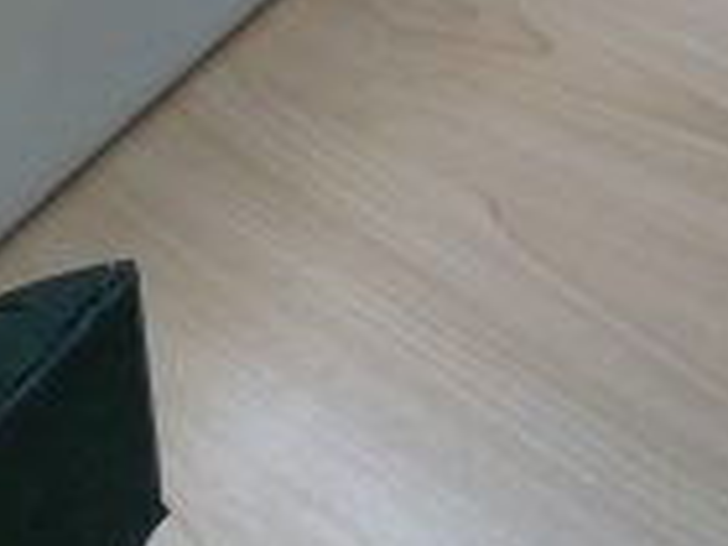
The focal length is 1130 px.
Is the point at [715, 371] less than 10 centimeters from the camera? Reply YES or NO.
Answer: NO.
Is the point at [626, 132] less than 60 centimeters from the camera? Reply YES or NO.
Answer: YES.
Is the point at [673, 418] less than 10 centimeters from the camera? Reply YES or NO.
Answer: NO.
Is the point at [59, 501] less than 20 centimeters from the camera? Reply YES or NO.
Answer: YES.
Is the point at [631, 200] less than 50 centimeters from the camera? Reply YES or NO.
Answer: YES.
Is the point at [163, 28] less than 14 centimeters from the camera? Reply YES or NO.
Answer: NO.
